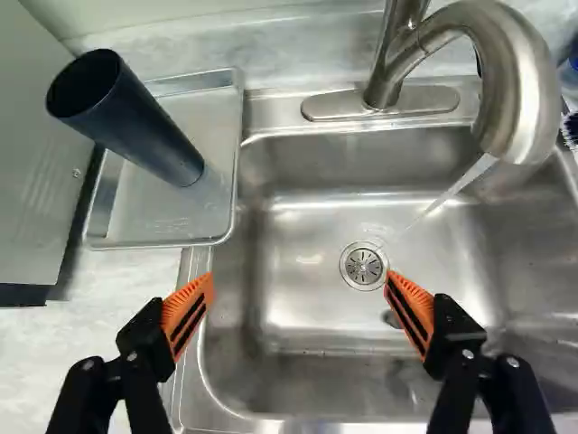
The 3D distance between the steel sink and the faucet comes to 47.6 centimeters.
Of the metal tray and the faucet, the one with the larger depth is the metal tray.
Comparing the steel sink with the dark blue cup, the nearer to the camera is the dark blue cup.
Edge to edge, the dark blue cup spans 7.8 centimeters.
